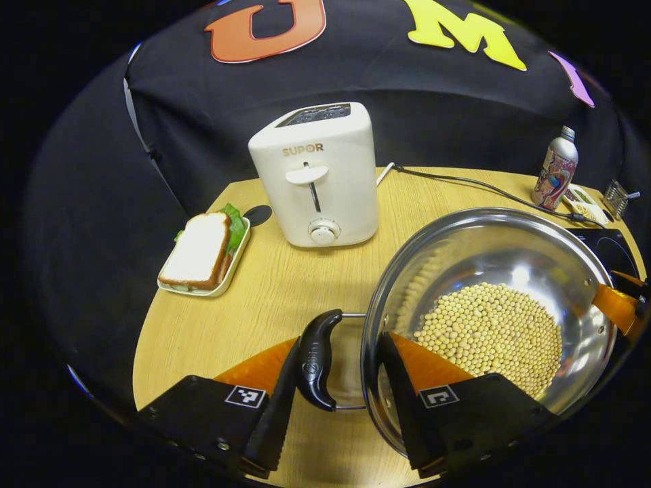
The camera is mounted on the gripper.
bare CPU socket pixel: not in the image
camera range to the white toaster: 17.2 cm
